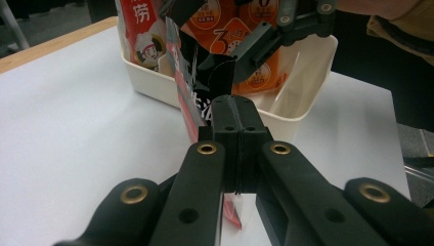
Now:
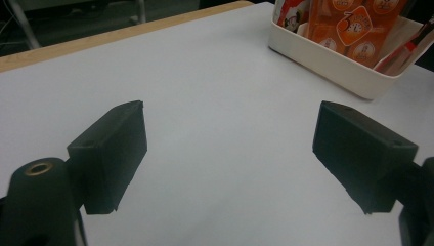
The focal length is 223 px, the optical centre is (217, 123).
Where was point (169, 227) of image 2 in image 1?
out of view
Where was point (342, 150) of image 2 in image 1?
on the gripper
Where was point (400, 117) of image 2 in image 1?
[321, 159]
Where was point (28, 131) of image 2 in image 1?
out of view
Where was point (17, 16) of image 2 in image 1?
out of view
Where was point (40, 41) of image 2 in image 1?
out of view
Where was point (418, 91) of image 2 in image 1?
[331, 106]
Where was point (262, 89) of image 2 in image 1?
[116, 182]
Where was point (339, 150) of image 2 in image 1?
on the gripper
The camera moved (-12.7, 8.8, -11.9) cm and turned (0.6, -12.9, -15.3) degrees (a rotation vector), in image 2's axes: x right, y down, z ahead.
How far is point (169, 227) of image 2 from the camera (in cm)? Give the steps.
In image 1: out of view, so can't triangulate
Estimated depth: about 18.9 cm
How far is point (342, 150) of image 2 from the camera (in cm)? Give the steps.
In image 1: it moves with the camera, so can't triangulate
Estimated depth: about 8.7 cm
